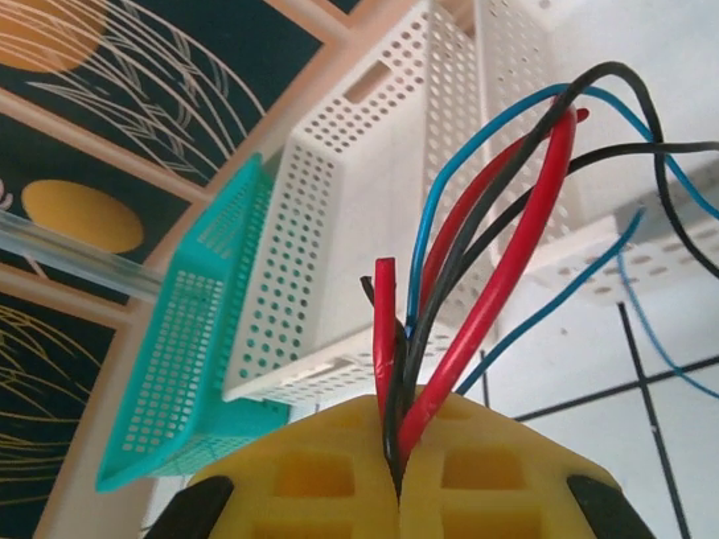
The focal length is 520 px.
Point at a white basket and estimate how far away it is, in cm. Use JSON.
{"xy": [361, 163], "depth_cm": 62.7}
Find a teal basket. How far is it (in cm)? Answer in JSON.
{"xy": [190, 426], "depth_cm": 41.8}
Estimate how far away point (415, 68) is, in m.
0.539
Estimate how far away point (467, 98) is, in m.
0.441
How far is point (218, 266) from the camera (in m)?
0.770
